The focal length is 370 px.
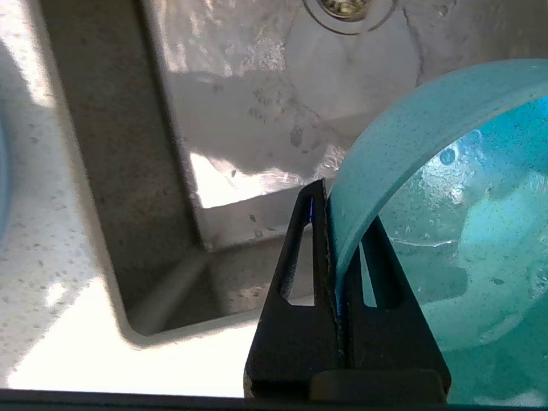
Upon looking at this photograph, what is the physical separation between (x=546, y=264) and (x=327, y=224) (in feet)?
0.324

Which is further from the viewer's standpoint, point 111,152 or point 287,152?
point 287,152

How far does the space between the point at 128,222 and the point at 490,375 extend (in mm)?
240

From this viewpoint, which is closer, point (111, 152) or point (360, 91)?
point (111, 152)

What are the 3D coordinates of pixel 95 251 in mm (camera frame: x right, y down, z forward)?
(-105, 27, 222)

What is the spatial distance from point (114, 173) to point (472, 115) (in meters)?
0.254

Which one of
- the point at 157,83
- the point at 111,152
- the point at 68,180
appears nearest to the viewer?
the point at 68,180

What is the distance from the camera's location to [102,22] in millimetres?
316

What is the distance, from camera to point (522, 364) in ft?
0.436

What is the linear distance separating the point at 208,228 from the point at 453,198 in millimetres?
331

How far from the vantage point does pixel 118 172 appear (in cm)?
28.0

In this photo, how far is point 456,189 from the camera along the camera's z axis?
14.3cm

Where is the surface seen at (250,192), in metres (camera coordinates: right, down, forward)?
(-0.027, -0.016, 0.441)

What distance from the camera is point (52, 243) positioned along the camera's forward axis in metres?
0.220

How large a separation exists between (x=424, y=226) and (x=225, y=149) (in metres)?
0.322

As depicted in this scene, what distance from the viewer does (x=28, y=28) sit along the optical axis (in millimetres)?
217

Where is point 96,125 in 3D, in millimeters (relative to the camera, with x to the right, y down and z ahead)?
(-125, -57, 266)

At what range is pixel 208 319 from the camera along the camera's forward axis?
26.6cm

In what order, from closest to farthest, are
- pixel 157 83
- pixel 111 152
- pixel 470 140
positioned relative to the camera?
pixel 470 140
pixel 111 152
pixel 157 83

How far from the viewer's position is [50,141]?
21.9cm

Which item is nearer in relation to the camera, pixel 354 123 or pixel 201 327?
pixel 201 327

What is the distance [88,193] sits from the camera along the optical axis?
0.756 feet

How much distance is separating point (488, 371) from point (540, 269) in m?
0.045
